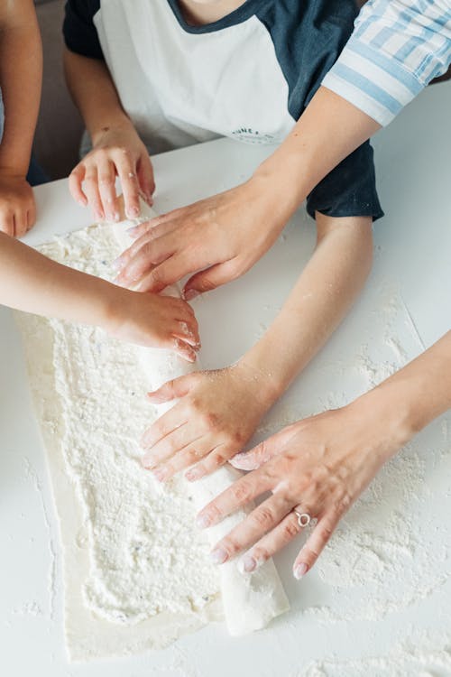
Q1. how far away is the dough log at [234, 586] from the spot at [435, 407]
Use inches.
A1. They're about 9 inches apart.

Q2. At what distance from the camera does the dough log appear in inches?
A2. Roughly 34 inches from the viewpoint.

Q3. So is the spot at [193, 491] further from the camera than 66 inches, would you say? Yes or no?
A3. No.

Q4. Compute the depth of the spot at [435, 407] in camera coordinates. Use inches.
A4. Depth: 37 inches.

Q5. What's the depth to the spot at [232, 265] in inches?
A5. 40 inches or so.

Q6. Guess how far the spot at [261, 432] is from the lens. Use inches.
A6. Looks like 38 inches.

